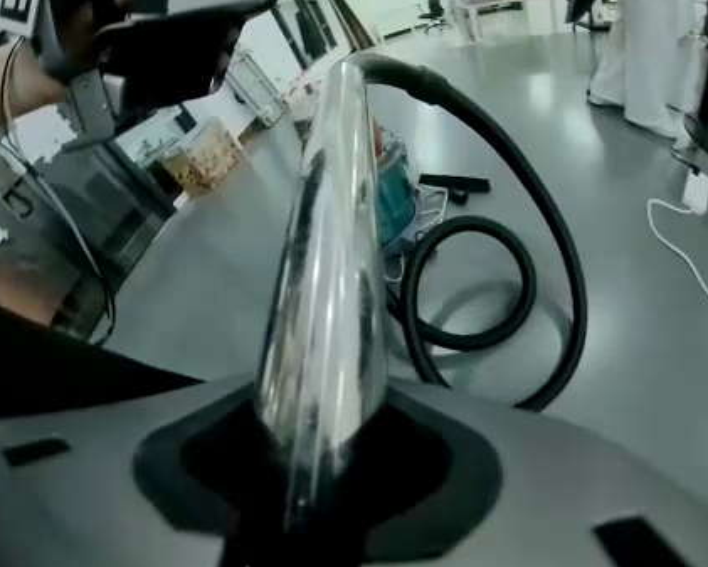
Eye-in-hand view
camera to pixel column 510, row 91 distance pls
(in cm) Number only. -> 118.5
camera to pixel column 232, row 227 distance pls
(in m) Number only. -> 1.381
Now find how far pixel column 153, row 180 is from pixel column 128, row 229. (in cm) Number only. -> 53.6
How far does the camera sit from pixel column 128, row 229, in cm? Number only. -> 163.1
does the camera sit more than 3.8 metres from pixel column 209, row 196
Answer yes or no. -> no
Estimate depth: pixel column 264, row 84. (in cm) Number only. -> 242.9
